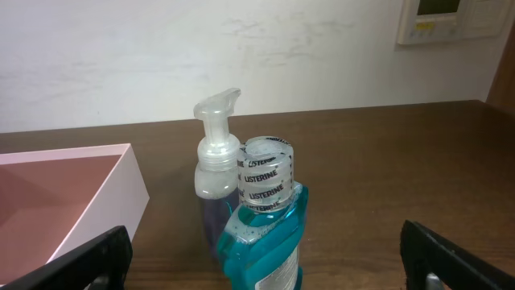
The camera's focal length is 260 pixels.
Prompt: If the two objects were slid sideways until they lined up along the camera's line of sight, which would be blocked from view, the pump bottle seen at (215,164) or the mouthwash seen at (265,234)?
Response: The pump bottle

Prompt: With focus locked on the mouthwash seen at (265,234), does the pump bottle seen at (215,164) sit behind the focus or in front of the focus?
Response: Behind the focus

